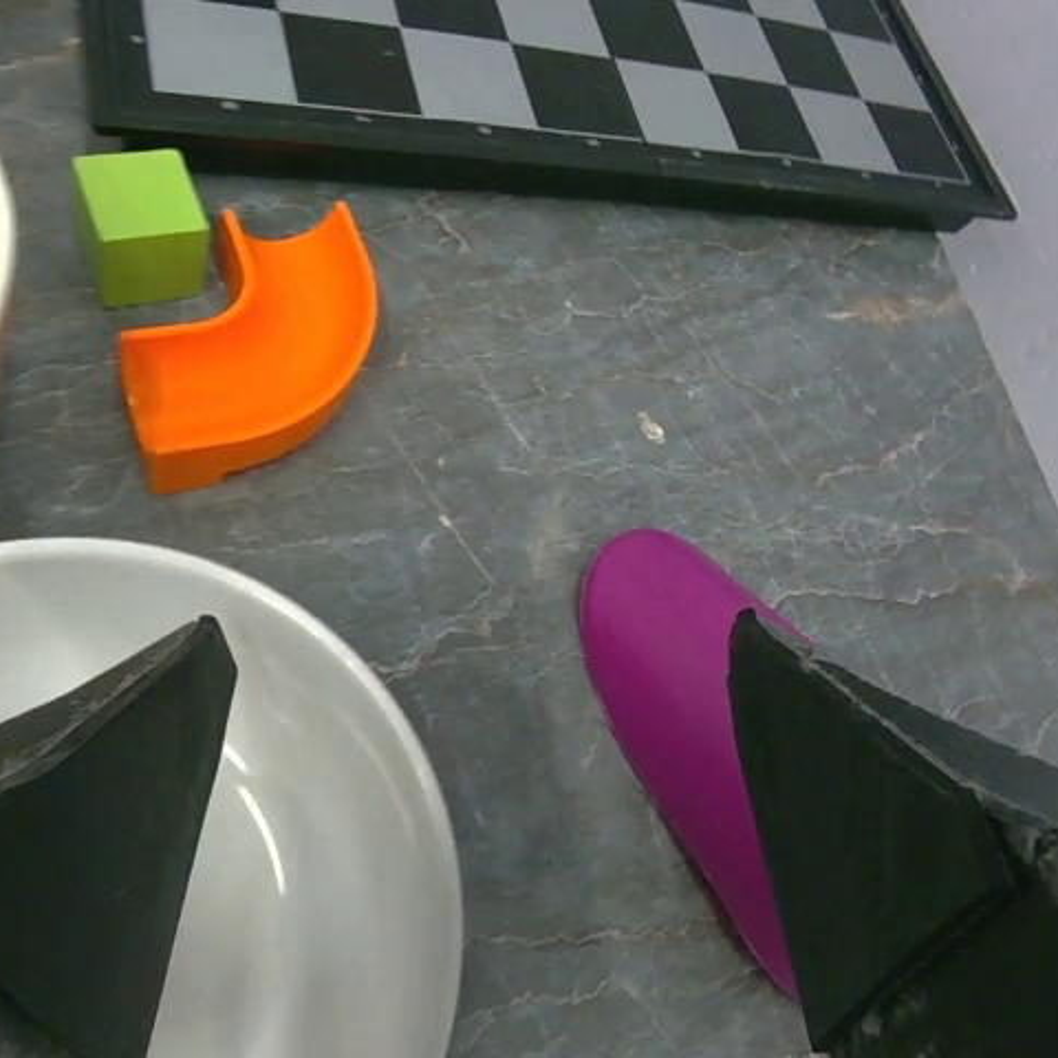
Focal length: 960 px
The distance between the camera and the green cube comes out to 212 mm.
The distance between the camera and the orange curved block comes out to 218 mm.
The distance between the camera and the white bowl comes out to 169 mm.
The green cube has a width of 25 mm.
